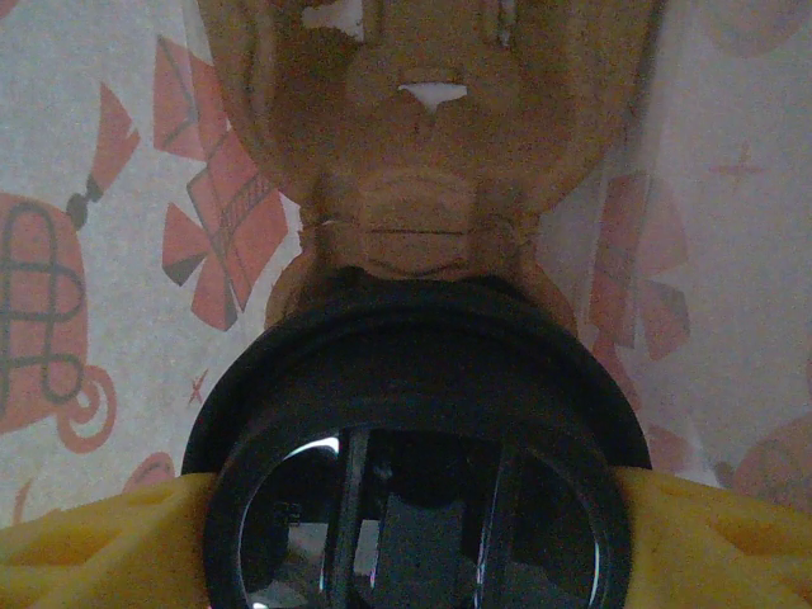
### What's the straight-line gap from fingertip to the black takeout cup seen at (x=412, y=381)? Use a full sentence.
The separation between the fingertips and the black takeout cup seen at (x=412, y=381) measures 0.032 m.

